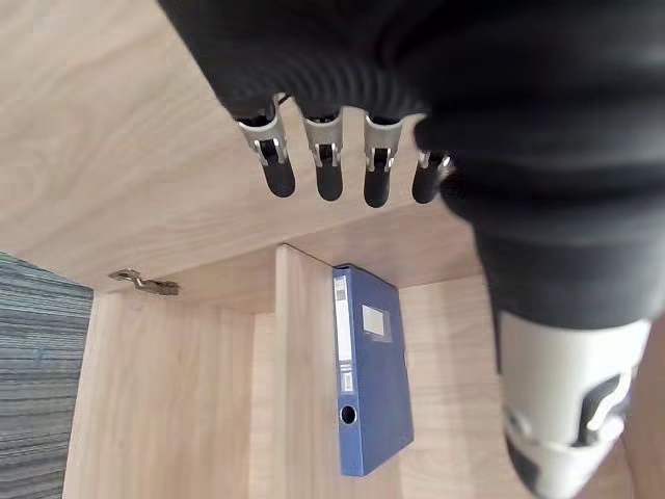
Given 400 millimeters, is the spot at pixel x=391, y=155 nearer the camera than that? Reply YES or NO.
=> YES.
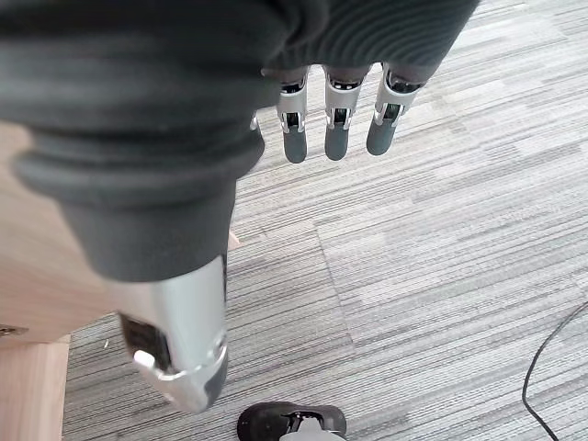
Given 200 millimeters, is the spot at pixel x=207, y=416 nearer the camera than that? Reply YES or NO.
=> NO.
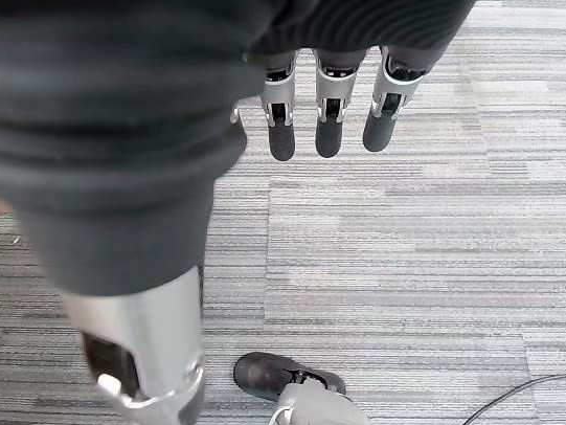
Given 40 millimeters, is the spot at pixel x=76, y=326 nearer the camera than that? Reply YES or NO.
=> NO.
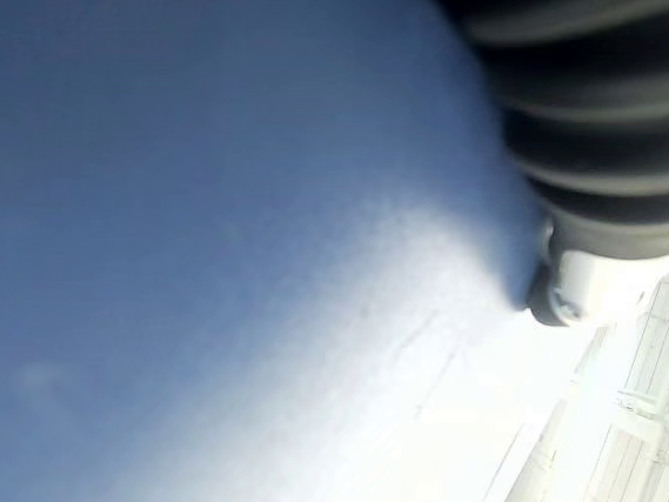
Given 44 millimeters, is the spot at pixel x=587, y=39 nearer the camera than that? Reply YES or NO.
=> NO.
